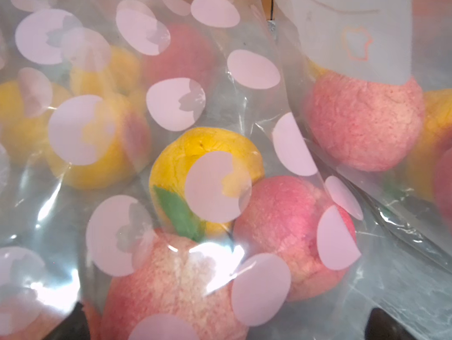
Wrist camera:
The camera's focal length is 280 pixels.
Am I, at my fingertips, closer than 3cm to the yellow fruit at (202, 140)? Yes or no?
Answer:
No.
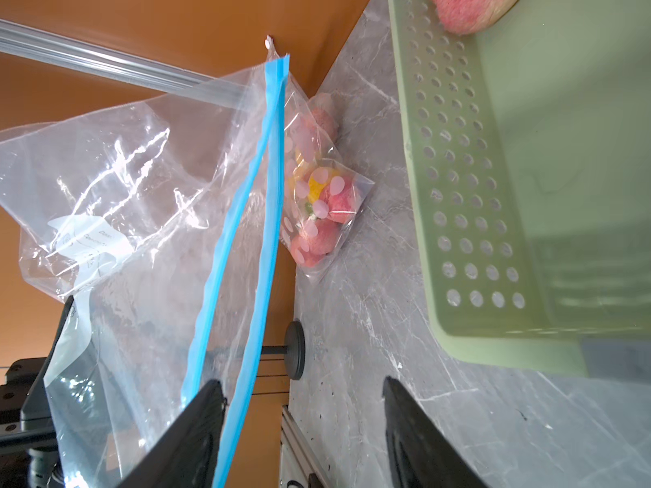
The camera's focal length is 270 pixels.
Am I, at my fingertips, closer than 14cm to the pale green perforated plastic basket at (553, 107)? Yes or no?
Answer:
No.
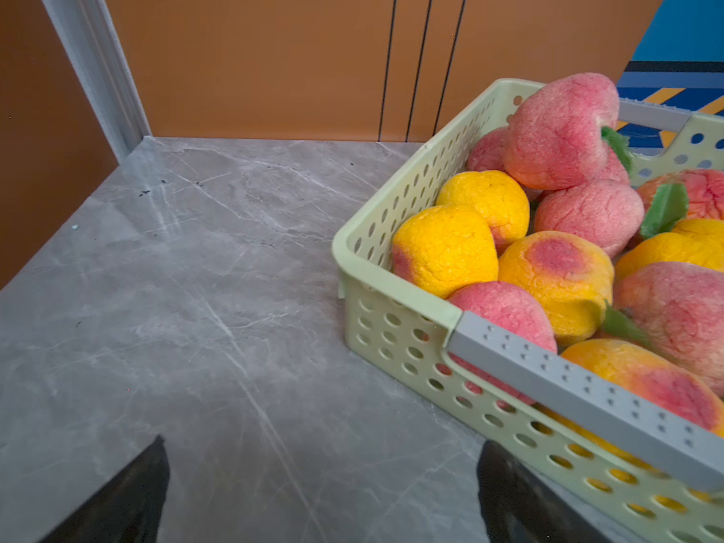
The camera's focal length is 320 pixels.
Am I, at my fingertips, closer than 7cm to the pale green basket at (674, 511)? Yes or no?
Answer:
No.
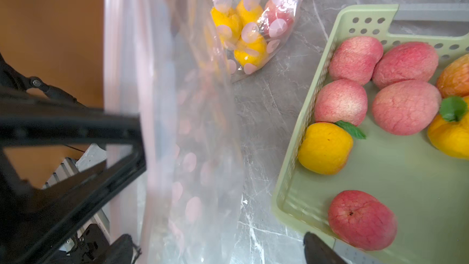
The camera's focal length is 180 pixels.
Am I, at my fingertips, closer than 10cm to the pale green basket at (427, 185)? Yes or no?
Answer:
No.
